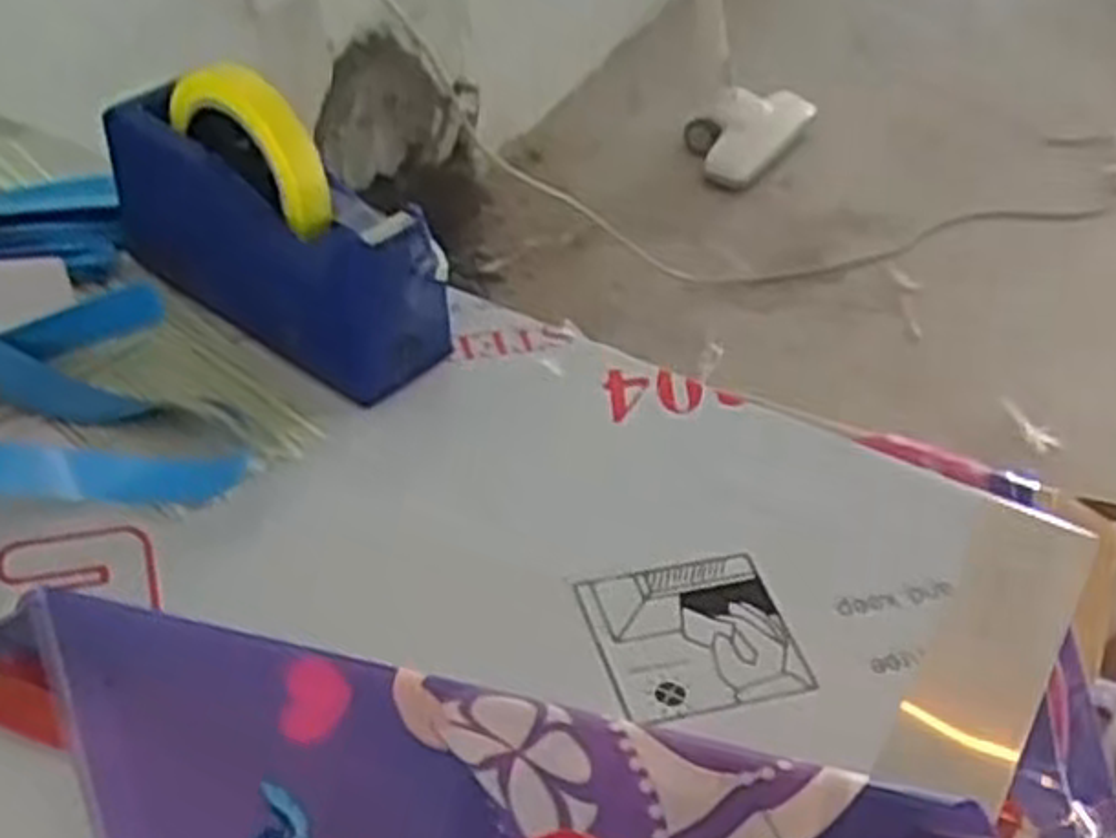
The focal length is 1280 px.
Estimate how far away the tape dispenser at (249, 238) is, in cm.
70.0
